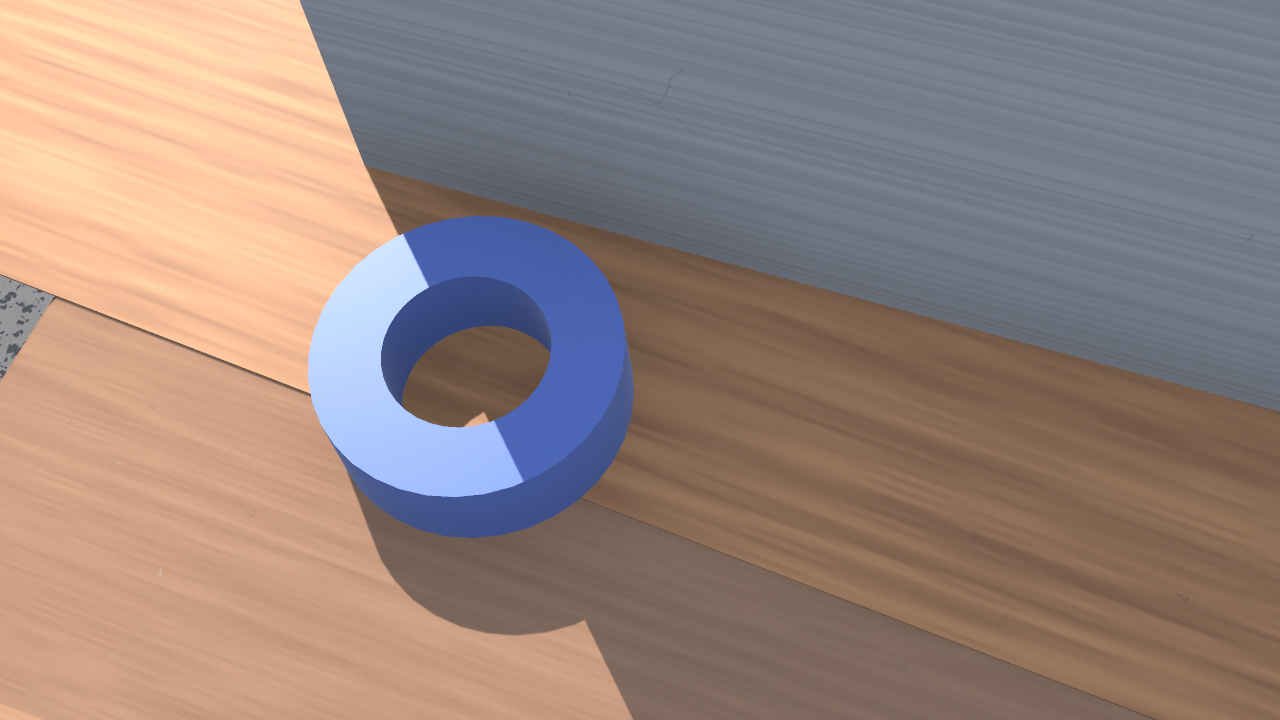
What is the depth value of the spot at column 602, row 137? (Unit: inches) Number only. -> 12.2
The spot at column 361, row 317 from the spot at column 1236, row 210, distance? (Unit: inches) Number only. -> 6.1
Distance of the spot at column 783, row 184 from camera < 7 in? Write 1 for yes and 0 for no. -> 0
quick check: the spot at column 43, row 484 or the spot at column 1236, row 210 closer to cam? -> spot at column 1236, row 210
What is the direct line distance between the spot at column 1122, row 101 and the spot at column 43, row 484? (Unit: inches) Number only. -> 8.4
